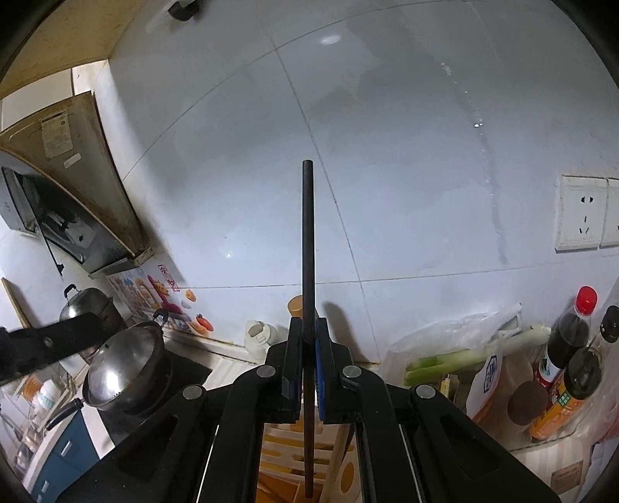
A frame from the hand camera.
farther object (the black chopstick seen at (307, 247) | the holder seen at (278, 464)): the holder
estimated depth of the spot at (310, 99): 19.6 cm
sensor-to-spot at (375, 303) distance: 31.0 cm
